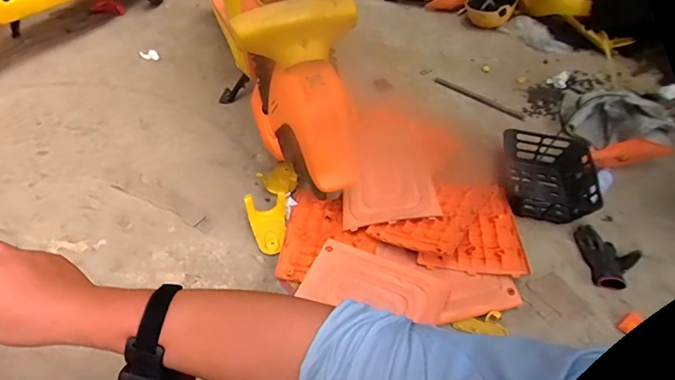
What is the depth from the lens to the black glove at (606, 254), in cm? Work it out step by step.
Opposite edges: (573, 232), (635, 264)
Real size across the view: about 20.7 cm
Size in pixels = sqrt((635 - 573)^2 + (264 - 232)^2) = 70 px
Focal length: about 430 px
Depth = focal length * real size / size in pixels = 430 * 20.7 / 70 = 127.2 cm
